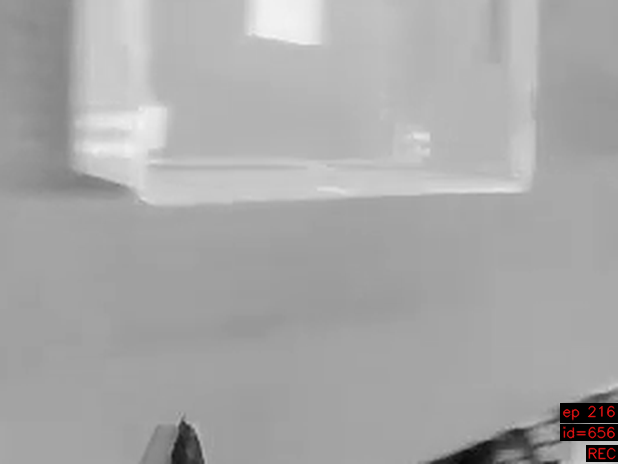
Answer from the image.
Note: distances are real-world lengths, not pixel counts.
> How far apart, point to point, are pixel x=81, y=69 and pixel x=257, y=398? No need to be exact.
approx. 22 centimeters
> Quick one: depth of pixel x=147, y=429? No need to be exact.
approx. 45 centimeters
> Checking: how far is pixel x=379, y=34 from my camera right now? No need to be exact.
approx. 54 centimeters
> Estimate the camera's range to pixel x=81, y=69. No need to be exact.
approx. 40 centimeters
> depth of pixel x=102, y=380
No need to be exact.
approx. 43 centimeters
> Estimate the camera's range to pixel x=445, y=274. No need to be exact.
approx. 60 centimeters
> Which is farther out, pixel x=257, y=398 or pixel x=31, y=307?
pixel x=257, y=398
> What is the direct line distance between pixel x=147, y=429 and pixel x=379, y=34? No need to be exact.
approx. 29 centimeters
